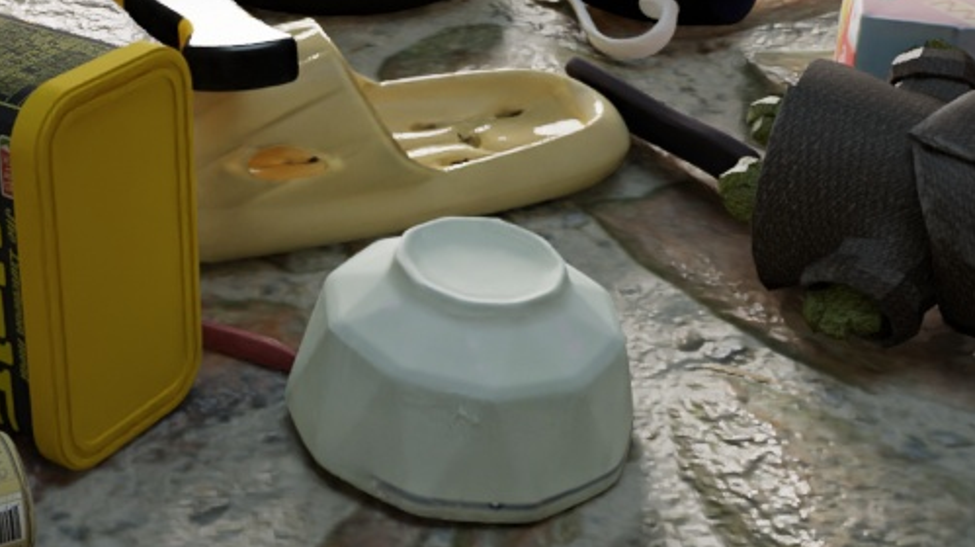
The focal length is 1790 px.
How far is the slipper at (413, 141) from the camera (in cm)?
73.6
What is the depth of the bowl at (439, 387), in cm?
58.8
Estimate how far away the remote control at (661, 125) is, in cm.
76.9
